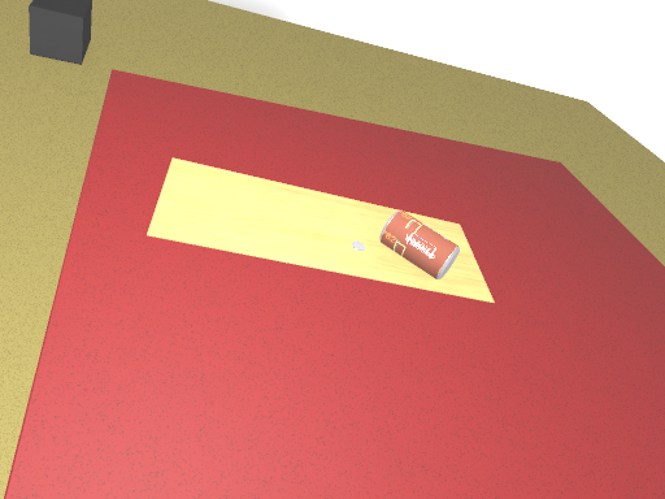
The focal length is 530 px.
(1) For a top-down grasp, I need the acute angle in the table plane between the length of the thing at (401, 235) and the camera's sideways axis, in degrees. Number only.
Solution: 35
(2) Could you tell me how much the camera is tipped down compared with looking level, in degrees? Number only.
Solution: 35
